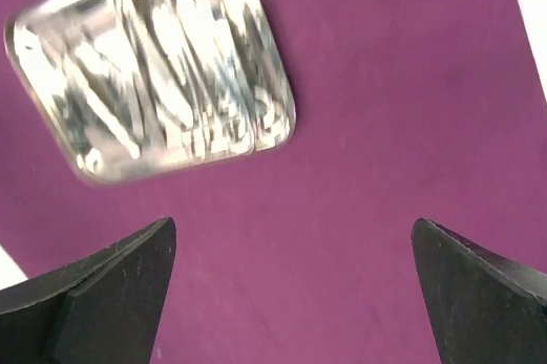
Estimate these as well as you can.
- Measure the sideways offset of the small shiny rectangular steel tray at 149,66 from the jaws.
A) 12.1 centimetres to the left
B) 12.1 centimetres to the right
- A
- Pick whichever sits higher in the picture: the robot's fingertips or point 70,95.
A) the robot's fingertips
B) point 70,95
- B
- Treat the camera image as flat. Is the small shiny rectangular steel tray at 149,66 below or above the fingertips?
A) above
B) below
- A
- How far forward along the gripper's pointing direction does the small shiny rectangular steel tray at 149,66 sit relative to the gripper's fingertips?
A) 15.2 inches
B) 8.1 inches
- B
